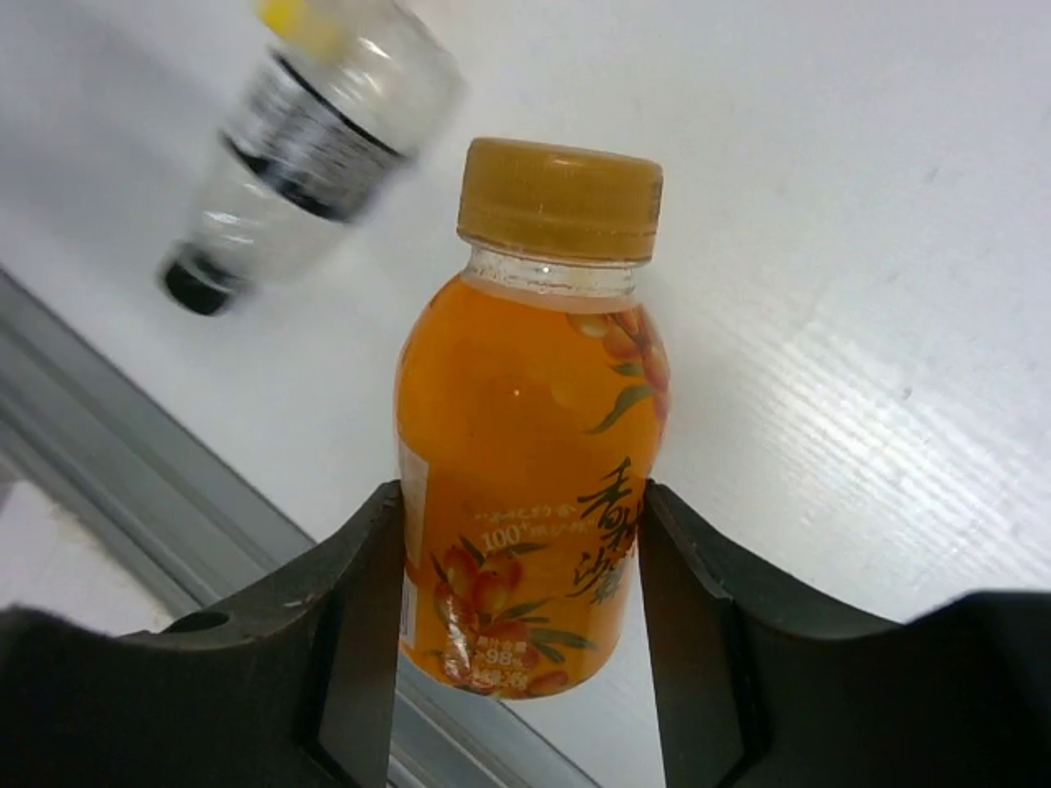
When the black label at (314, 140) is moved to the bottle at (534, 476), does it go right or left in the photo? Right.
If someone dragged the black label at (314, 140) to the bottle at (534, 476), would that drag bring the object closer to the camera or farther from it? Closer.
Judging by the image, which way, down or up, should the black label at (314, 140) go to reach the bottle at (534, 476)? Down.
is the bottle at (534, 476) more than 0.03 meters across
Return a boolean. True
